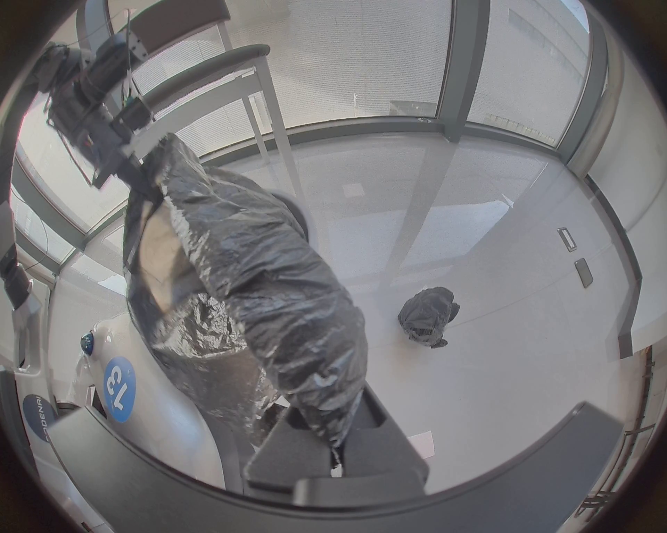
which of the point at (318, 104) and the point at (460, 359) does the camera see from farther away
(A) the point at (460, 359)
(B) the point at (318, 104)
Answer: B
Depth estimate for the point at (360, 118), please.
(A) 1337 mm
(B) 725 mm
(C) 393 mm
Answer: B
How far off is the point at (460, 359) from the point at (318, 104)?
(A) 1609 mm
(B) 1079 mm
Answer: B
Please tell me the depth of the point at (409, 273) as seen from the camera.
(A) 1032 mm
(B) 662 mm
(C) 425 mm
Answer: C
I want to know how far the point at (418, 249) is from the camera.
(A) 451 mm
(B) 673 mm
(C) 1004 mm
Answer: A
